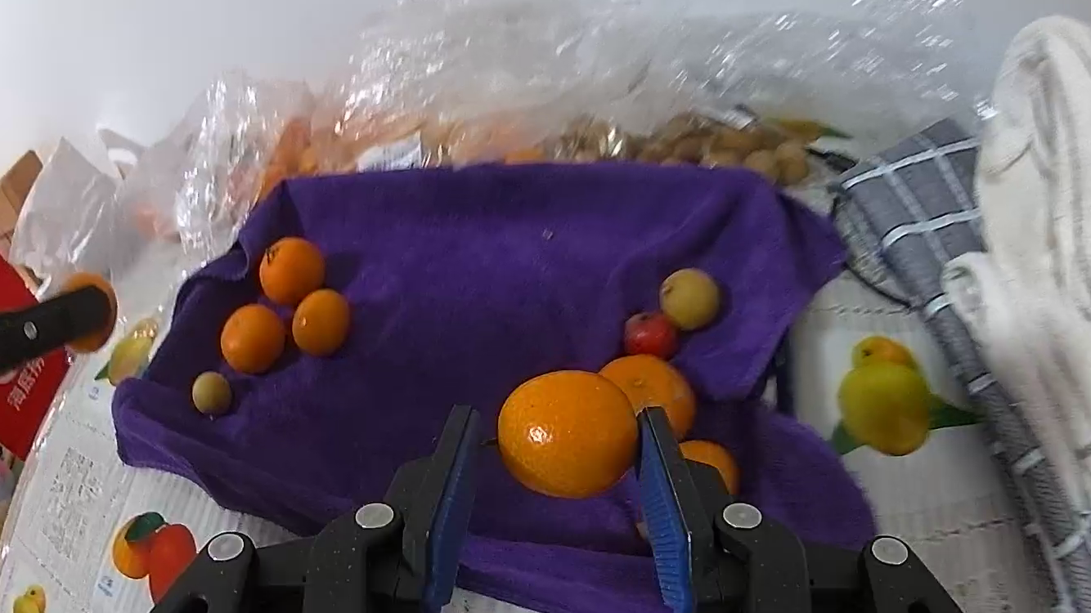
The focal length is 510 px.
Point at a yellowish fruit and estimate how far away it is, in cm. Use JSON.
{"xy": [689, 298], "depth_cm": 21.1}
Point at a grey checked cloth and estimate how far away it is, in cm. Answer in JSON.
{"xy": [917, 194], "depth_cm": 21.4}
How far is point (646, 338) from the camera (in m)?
0.207
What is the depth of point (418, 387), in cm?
22.8
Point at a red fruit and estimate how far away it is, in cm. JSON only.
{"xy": [651, 335], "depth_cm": 20.7}
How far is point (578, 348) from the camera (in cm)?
22.4
